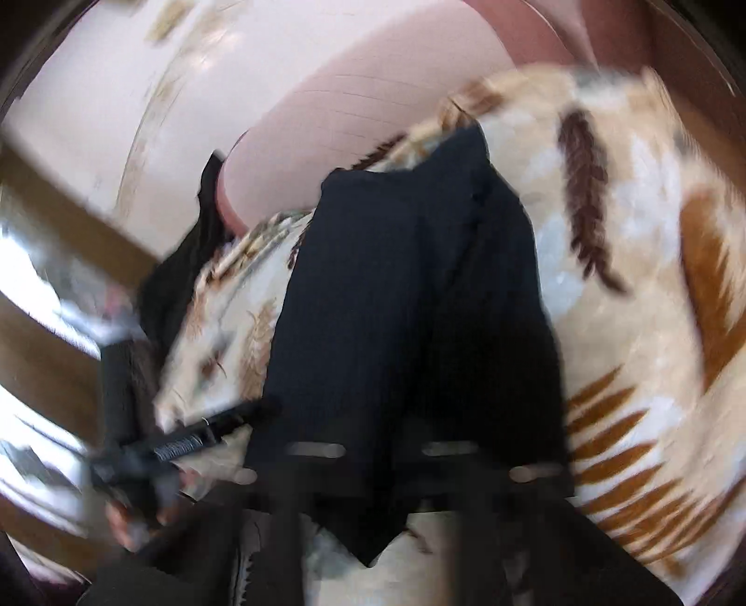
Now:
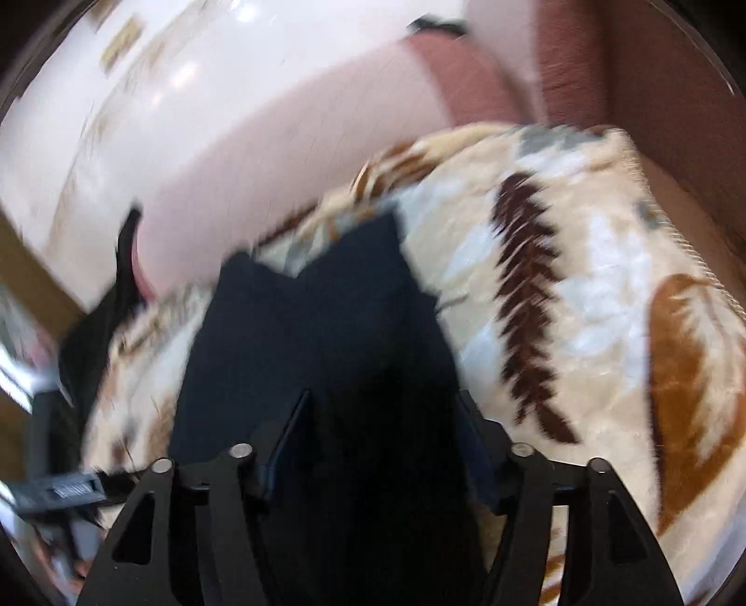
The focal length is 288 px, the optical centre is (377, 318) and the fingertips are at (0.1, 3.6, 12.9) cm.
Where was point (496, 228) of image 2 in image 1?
[560, 147]
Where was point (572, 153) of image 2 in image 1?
[617, 90]
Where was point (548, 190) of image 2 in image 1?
[600, 119]
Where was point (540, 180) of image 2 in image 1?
[593, 111]
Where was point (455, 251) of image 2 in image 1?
[528, 165]
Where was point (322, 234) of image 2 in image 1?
[415, 155]
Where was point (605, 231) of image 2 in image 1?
[646, 150]
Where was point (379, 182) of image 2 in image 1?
[459, 114]
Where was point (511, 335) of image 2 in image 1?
[576, 220]
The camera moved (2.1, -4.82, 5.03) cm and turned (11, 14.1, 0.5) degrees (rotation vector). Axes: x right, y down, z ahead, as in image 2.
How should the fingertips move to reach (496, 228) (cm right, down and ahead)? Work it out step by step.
Match in image 1: (560, 147)
Lens distortion: too large to triangulate
Estimated depth ≈ 21.4 cm
Right of the camera ≈ 9.8 cm
Down from the camera ≈ -7.4 cm
Offset = (right, down, depth) - fingertips = (9.8, -7.4, 21.4) - (0.1, 3.6, 12.9) = (9.7, -11.0, 8.5) cm
Between the fingers? no
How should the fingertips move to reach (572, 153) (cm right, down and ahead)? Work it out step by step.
Match in image 1: (617, 90)
Lens distortion: too large to triangulate
Estimated depth ≈ 17.1 cm
Right of the camera ≈ 16.5 cm
Down from the camera ≈ -13.9 cm
Offset = (right, down, depth) - fingertips = (16.5, -13.9, 17.1) - (0.1, 3.6, 12.9) = (16.4, -17.5, 4.2) cm
Between the fingers? no
